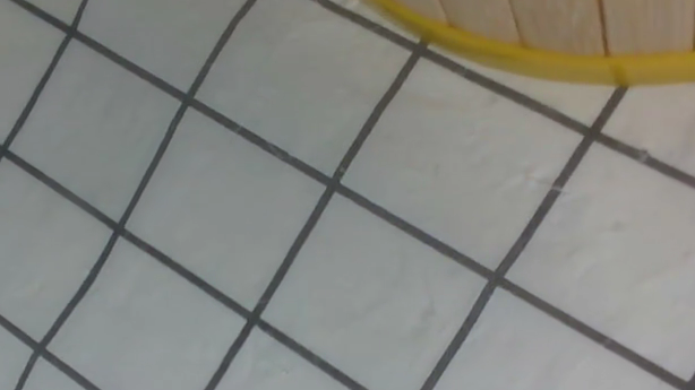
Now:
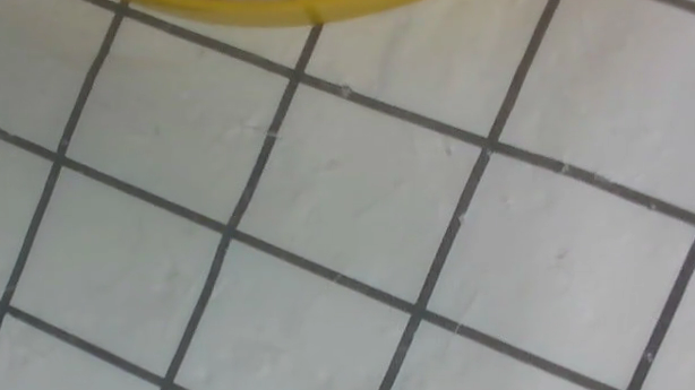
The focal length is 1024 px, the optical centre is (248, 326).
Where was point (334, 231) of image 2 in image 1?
[609, 294]
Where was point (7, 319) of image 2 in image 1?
[255, 331]
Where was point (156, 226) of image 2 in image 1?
[421, 263]
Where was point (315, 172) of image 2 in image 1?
[597, 232]
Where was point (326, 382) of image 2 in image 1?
out of view
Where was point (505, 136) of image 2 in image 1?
out of view
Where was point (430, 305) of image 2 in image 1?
out of view
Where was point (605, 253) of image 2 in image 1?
out of view
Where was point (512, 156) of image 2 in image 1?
out of view
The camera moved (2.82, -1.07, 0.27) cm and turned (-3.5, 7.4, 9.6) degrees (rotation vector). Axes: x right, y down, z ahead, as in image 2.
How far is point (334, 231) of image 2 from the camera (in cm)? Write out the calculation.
Same point in image 1: (609, 294)
Lens distortion: small
Corrected for the turn = (609, 294) rotated by (3.5, -7.4, -9.6) degrees = (453, 186)
Shift in x = 453 - 334 = 119 px
Pixels from centre = 453 - 248 = 205 px
Depth = (focal length * move right - pixels from centre * move ahead) / shift = (1024 * 2.82 - 205 * 0.27) / 119 = (2887.68 - 55.35) / 119 = 2832.33 / 119 = 23.8 cm
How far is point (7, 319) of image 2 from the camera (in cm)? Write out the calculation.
Same point in image 1: (255, 331)
Lens distortion: small
Corrected for the turn = (255, 331) rotated by (3.5, -7.4, -9.6) degrees = (118, 278)
Shift in x = 118 - 7 = 111 px
Pixels from centre = 118 - 248 = -130 px
Depth = (focal length * move right - pixels from centre * move ahead) / shift = (1024 * 2.82 - (-130) * 0.27) / 111 = (2887.68 - (-35.1)) / 111 = 2922.78 / 111 = 26.3 cm
